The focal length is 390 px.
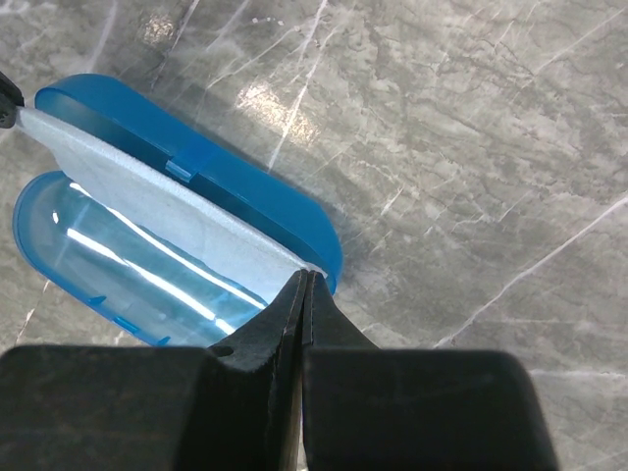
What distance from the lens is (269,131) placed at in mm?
200

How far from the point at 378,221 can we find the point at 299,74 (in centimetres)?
8.5

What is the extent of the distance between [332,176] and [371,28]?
7.4 cm

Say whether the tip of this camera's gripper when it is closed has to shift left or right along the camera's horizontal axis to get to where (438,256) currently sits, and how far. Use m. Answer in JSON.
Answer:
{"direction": "right", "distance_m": 0.066}

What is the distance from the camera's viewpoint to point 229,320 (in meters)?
0.219

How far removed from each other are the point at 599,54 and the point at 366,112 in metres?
0.111

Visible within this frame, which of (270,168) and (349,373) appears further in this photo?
(270,168)

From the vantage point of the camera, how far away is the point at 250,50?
19.4 cm

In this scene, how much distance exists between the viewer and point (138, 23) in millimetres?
198

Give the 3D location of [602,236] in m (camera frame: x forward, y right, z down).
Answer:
(0.192, 0.142, 0.002)

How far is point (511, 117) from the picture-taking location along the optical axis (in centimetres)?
18.7

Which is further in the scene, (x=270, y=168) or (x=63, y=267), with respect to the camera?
(x=63, y=267)

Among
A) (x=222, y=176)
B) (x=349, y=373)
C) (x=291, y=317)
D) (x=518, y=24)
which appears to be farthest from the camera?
(x=518, y=24)

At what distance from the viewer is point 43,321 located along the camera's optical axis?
231 millimetres

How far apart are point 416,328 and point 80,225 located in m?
0.198

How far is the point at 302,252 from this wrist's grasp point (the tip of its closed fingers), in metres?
0.014

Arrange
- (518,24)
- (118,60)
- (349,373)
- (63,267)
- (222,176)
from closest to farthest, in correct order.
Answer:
(349,373)
(222,176)
(518,24)
(118,60)
(63,267)

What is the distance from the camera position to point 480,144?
0.191 m

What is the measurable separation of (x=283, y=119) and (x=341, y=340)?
0.474ft

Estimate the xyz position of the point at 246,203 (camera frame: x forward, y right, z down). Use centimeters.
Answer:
(15.5, -3.0, -1.2)

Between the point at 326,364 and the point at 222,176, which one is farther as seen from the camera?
the point at 222,176

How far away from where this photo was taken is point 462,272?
202 mm

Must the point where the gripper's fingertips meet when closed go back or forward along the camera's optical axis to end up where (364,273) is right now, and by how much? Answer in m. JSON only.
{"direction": "forward", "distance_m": 0.058}

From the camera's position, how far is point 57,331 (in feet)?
0.760

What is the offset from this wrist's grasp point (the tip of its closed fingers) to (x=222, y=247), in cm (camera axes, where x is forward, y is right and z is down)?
(1.9, -3.8, -1.2)

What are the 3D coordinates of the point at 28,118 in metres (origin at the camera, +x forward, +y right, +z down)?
(0.146, -0.112, -0.044)

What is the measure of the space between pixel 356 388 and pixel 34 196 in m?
0.236
